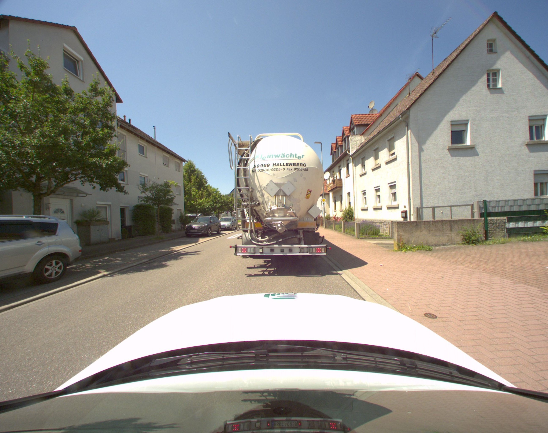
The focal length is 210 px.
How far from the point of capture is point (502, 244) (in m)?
6.71

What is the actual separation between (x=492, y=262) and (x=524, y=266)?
54 cm

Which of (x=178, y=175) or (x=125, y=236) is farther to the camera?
(x=178, y=175)

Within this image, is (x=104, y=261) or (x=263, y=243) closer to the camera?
(x=263, y=243)

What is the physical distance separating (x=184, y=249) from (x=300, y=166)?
8.25m

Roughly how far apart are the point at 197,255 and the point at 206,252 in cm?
69

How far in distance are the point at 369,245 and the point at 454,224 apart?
9.89 ft

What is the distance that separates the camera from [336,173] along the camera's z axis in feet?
83.4

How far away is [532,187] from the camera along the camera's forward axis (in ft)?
36.5

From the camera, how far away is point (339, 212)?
25002 millimetres

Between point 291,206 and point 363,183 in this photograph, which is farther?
point 363,183

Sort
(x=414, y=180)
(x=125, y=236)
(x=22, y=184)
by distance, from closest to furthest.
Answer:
(x=22, y=184) < (x=414, y=180) < (x=125, y=236)

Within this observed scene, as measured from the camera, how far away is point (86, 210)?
11794 millimetres

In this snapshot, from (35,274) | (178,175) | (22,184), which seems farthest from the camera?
(178,175)

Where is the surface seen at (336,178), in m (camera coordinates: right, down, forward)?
(7.33, -4.54, 25.47)

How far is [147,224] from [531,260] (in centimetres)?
1963

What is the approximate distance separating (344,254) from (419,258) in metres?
2.28

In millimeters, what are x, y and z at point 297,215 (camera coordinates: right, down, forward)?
(525, 11, 5589)

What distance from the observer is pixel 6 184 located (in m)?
6.19

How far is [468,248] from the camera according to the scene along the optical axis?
678 centimetres

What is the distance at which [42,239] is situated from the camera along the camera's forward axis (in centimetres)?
504

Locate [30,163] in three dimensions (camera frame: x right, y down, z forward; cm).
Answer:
(-730, -151, 604)

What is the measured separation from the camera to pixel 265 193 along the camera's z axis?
5370mm
